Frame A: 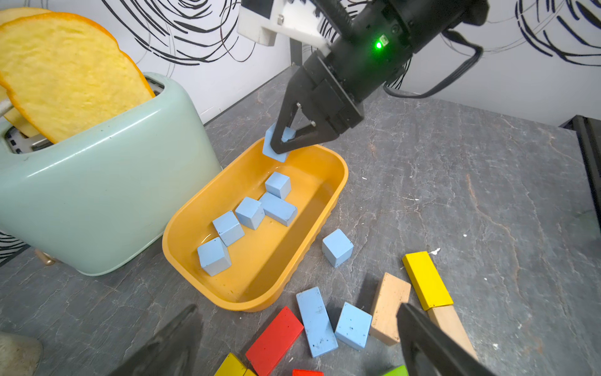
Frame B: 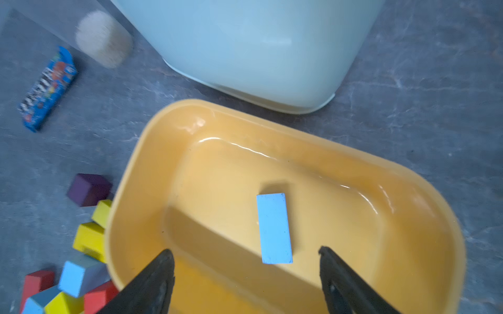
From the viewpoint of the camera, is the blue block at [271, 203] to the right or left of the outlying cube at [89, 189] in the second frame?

right

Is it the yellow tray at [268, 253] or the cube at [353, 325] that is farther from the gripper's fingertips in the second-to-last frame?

the yellow tray

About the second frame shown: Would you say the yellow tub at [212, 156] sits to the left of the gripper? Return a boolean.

true

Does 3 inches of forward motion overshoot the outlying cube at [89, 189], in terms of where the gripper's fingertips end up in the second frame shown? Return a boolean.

false

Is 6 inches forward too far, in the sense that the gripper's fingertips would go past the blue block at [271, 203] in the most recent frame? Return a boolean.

true

